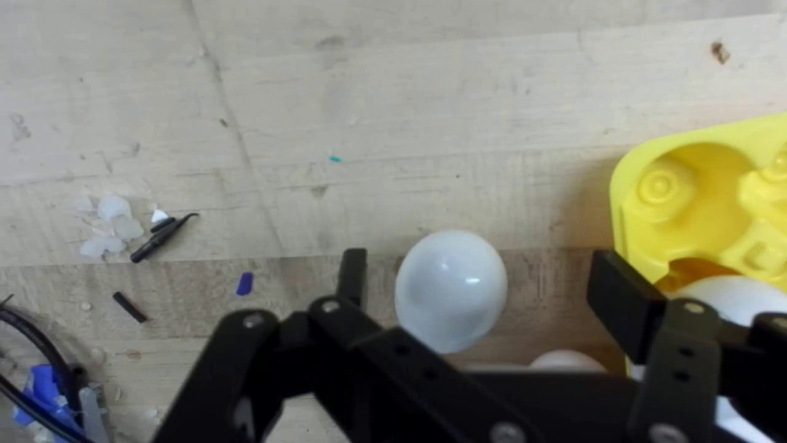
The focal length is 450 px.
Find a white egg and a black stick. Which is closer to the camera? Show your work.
White egg: at (452, 289), depth ≈ 17.3 cm
Black stick: at (130, 307), depth ≈ 23.8 cm
Compare the depths: 17.3 < 23.8
Closer: white egg
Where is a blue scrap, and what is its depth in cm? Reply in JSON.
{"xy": [245, 283], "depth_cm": 22.7}
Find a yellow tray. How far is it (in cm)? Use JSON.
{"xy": [688, 179], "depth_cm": 18.5}
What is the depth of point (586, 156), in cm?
19.0
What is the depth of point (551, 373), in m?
0.097
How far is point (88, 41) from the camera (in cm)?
19.1
